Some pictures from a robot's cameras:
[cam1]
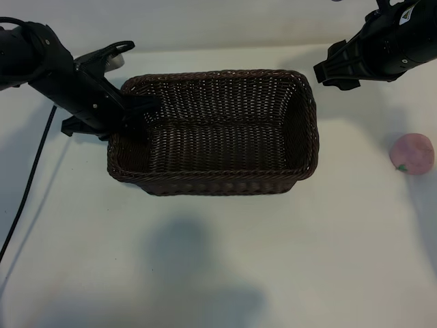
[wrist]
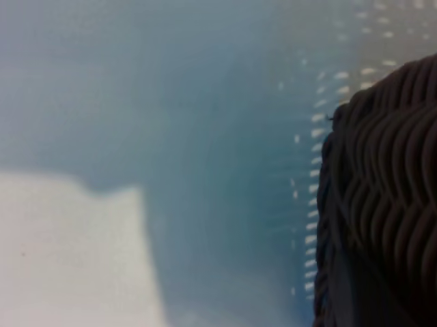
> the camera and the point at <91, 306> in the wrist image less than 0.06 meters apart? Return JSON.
{"estimate": false}
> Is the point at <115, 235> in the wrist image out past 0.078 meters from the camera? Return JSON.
{"estimate": true}
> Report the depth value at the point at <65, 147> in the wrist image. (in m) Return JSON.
{"estimate_m": 0.115}
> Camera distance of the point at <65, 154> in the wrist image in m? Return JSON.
{"estimate_m": 0.115}
